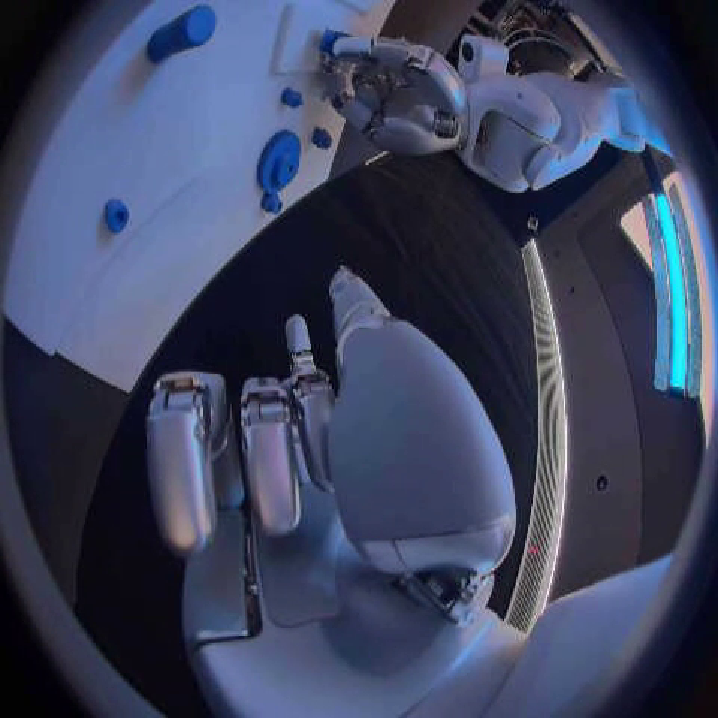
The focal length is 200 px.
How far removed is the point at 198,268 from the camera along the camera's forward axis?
163 millimetres

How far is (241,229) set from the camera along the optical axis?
0.645ft

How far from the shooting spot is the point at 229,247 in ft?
0.641

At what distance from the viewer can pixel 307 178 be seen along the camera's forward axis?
255 millimetres

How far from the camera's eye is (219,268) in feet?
0.647

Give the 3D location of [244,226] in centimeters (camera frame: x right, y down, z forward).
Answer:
(-12.9, -12.5, 19.8)

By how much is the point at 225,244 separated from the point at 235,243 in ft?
0.062

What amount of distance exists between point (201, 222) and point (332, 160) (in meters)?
0.251

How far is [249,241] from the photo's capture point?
0.224 metres

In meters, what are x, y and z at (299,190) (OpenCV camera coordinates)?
(-0.081, -0.203, 0.258)

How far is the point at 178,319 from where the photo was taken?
6.64 inches

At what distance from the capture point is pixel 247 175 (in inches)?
5.95

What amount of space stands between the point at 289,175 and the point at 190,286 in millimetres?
145

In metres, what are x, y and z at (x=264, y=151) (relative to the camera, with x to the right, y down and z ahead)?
(-0.089, -0.164, 0.147)

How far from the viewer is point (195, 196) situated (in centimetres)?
11.1
